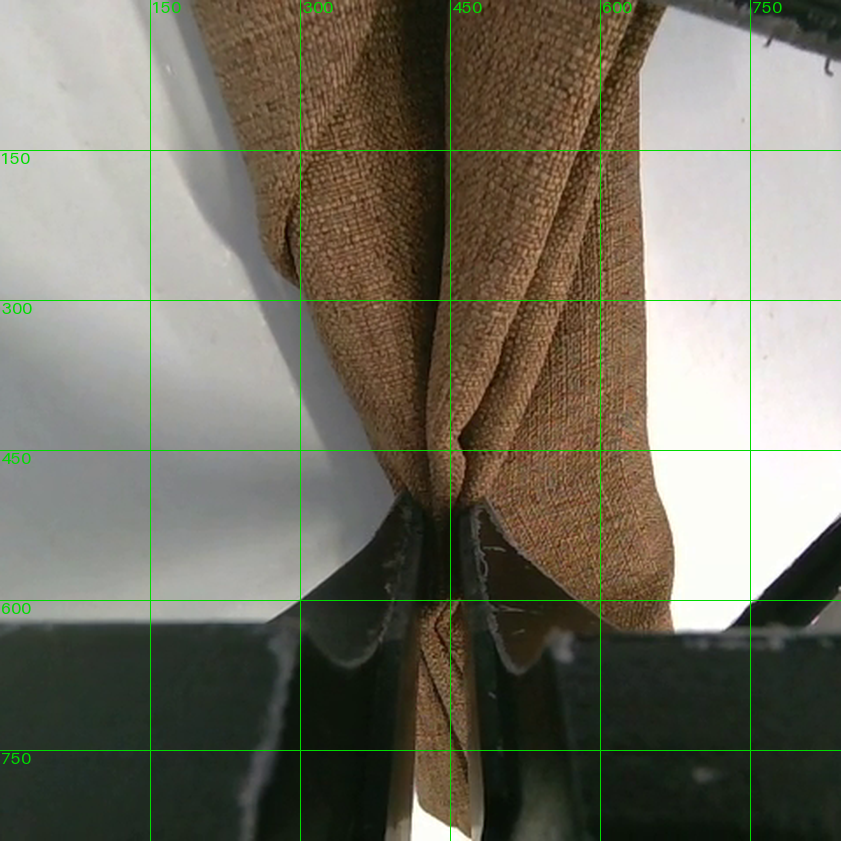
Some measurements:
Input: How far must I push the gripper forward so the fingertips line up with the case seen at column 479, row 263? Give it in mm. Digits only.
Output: 11
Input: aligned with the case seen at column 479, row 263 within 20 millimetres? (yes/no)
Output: No.
